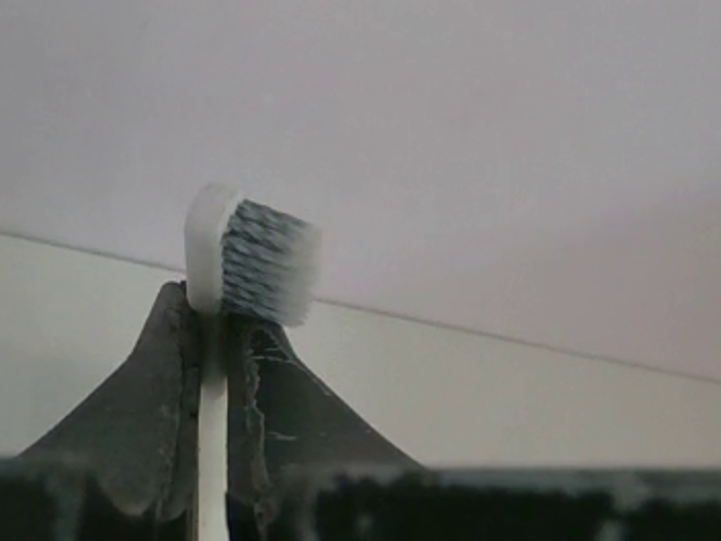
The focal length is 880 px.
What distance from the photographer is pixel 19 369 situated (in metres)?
0.408

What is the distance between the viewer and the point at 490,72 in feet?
1.255

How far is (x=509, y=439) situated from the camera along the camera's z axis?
52.7 cm

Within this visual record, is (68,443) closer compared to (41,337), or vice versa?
(68,443)

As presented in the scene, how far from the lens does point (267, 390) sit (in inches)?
3.83

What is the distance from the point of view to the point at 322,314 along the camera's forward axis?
51.3 cm

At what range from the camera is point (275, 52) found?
36.0 cm

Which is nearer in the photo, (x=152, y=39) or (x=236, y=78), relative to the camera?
(x=152, y=39)

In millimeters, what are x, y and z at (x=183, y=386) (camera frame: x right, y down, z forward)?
(-20, 13, 98)

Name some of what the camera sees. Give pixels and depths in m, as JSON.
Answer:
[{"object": "white toothbrush", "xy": [252, 261], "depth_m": 0.120}]

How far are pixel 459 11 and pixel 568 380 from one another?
0.293m

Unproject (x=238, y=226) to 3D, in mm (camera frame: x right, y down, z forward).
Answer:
(-16, -6, 116)

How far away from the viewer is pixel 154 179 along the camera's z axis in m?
0.420

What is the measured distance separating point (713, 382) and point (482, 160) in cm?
29.8

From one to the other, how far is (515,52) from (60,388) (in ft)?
0.848

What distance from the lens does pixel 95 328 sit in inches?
17.29

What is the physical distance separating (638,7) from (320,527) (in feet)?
1.191

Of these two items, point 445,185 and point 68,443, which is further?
point 445,185
